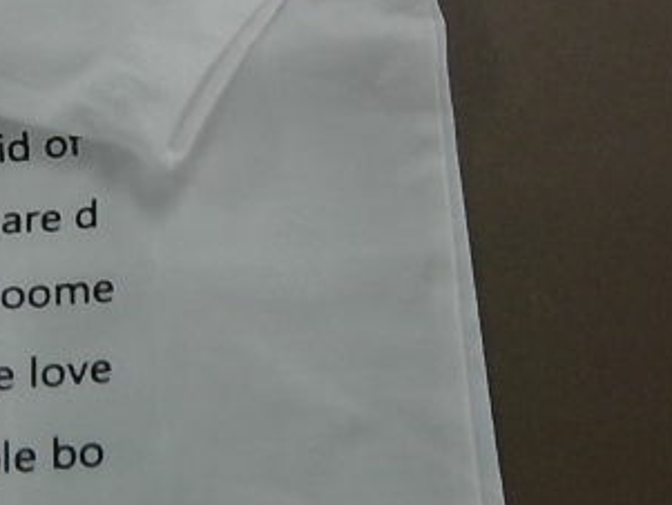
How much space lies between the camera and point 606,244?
297 millimetres

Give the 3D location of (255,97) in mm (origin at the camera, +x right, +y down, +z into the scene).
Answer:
(-24, -46, 301)

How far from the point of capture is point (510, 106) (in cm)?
30.6

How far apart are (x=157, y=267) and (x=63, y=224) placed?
0.030 m

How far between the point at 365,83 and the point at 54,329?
114mm

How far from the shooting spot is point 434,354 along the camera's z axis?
288mm

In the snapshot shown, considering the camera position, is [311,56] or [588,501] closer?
[588,501]

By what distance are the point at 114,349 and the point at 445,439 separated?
0.093 meters

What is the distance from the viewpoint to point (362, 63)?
302mm

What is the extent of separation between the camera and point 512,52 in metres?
0.309

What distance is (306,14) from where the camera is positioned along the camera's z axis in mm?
305

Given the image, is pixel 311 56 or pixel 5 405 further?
pixel 311 56

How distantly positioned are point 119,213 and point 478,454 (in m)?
0.120

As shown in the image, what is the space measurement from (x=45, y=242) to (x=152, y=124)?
0.151 ft

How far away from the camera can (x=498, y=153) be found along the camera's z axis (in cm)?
30.3

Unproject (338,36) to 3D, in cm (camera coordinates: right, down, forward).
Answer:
(0.1, -6.4, 30.3)

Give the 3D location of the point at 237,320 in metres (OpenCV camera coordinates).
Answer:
(-0.028, 0.019, 0.290)

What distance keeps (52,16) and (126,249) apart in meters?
0.076

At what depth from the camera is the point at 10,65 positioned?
300 millimetres

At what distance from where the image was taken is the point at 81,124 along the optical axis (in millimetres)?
297
